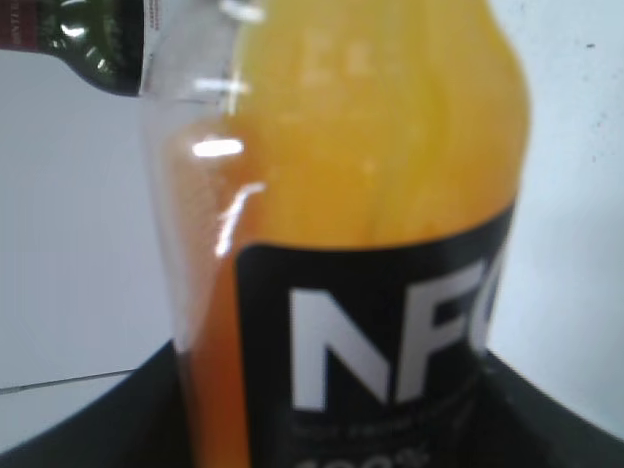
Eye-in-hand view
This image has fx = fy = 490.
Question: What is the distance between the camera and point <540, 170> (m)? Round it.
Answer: 0.19 m

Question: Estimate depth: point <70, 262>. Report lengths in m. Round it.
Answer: 0.37 m

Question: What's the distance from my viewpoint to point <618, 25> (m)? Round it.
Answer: 0.16 m

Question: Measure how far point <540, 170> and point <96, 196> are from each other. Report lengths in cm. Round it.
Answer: 32 cm

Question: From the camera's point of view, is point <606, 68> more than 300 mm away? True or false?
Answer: false

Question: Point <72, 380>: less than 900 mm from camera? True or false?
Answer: true

